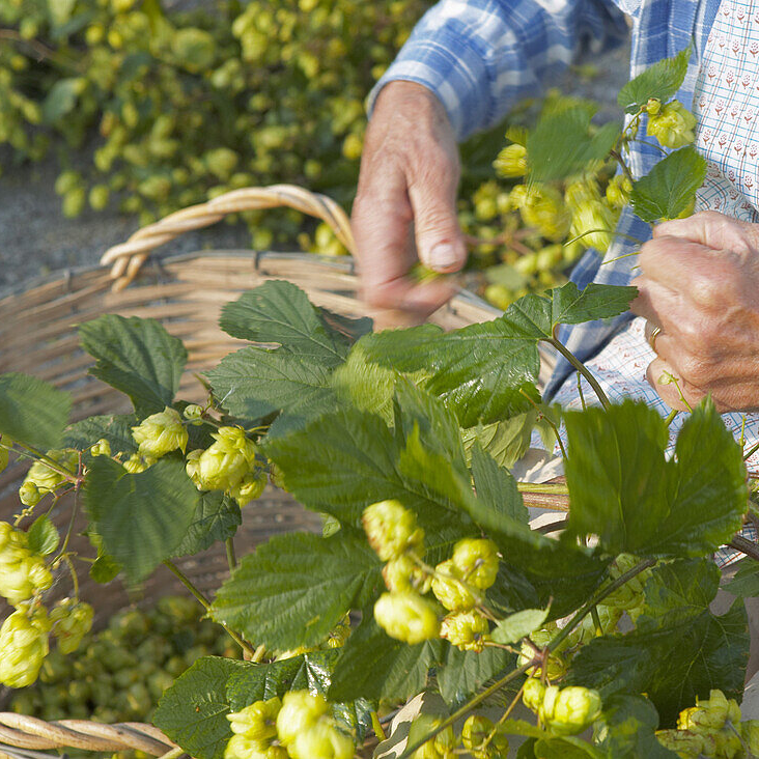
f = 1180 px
Question: Measure how far the serrated leaf seen at column 492, row 352 and the basket handle seen at column 211, row 215 are from each other. A rough figure will do.
Answer: 360 millimetres

Question: Measure how far pixel column 113, row 633 and pixel column 23, row 636 are from each other. A rough figure will do.
Answer: 426 millimetres

Question: Measure how far pixel column 554, row 156 and pixel column 3, row 325 are from each other. A rough figure will do.
Answer: 437 millimetres

Question: How far away does the basket handle seen at column 211, row 215 sit from the point where this was shot? A rough figure will do.
Answer: 757 millimetres

Question: Work out how far the serrated leaf seen at column 492, row 352 is from the camera's viewpoint. A rough figure will do.
Answer: 459 millimetres

Question: Of pixel column 23, row 636 and pixel column 113, row 633, which one is farther from the camera?
Answer: pixel column 113, row 633

Question: How far back from the lens is pixel column 554, row 156? A rough figure will do.
Answer: 491 millimetres

Question: does pixel column 3, row 325 sit further than 450 millimetres away from the lens
Answer: yes

